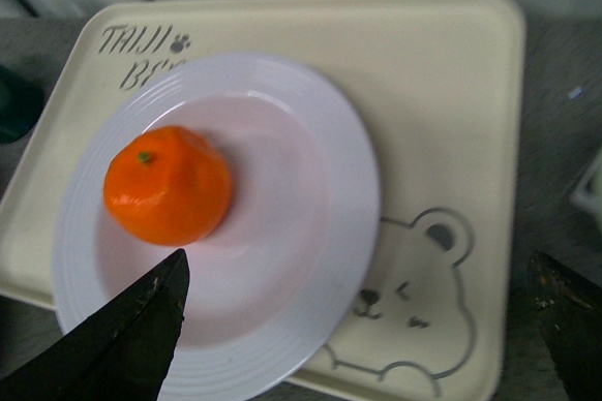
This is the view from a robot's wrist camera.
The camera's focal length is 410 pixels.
Where does the plate located at (x=278, y=272) sit, left or right, with respect to the gripper?
A) right B) left
B

If we only count the gripper's forward direction, how far is the orange located at (x=168, y=181) from the fingertips?
A) 50.3 centimetres B) 24.9 centimetres C) 12.3 centimetres
C

How far must I push the gripper forward so the fingertips line up with the plate located at (x=278, y=272)?
A) 11.6 centimetres B) 3.4 centimetres C) 6.3 centimetres D) 1.8 centimetres
A

On which side, left or right, of the fingers is the orange located at (x=168, y=181)?
A) right B) left
B

